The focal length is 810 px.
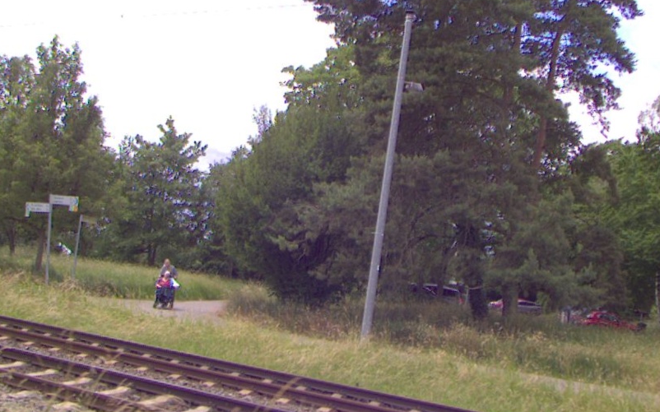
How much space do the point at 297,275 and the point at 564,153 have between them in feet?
45.9

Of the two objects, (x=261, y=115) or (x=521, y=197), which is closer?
(x=521, y=197)

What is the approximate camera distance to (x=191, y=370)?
1208cm

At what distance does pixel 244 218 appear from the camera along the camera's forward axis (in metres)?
25.3

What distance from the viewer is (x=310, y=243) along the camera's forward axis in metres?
26.2

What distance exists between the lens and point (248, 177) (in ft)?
83.1

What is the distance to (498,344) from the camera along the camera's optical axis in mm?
20230

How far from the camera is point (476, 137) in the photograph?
2412 centimetres

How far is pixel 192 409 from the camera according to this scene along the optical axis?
9560 mm

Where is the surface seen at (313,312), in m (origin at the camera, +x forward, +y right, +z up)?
(26.17, -0.57, -3.33)

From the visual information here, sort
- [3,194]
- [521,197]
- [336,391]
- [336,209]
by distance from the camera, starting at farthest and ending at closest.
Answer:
[3,194] > [521,197] > [336,209] > [336,391]

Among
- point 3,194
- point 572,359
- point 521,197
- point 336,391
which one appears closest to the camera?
point 336,391

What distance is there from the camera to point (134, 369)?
40.1 ft

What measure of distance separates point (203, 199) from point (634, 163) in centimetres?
3288

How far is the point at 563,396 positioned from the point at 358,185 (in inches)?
378

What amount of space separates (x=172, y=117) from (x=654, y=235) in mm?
41820

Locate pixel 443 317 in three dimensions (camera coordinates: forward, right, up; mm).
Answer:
(25380, 3574, -3362)

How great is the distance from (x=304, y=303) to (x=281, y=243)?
3.58 metres

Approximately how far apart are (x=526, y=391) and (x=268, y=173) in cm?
1235

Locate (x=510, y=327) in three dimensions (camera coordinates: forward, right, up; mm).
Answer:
(23503, 5254, -3430)

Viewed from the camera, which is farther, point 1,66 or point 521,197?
point 1,66

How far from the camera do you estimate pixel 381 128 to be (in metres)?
23.4
